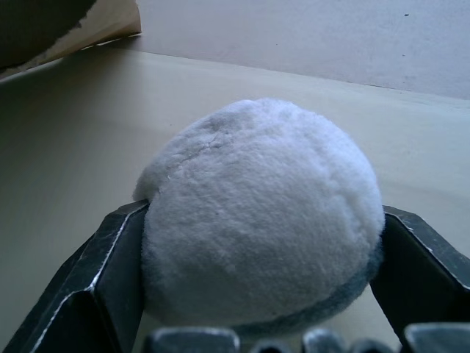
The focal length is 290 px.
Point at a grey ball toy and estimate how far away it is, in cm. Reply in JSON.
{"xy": [256, 221], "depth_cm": 6.5}
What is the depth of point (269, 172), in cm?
6.8
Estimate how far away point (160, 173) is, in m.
0.085
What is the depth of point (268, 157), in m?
0.070
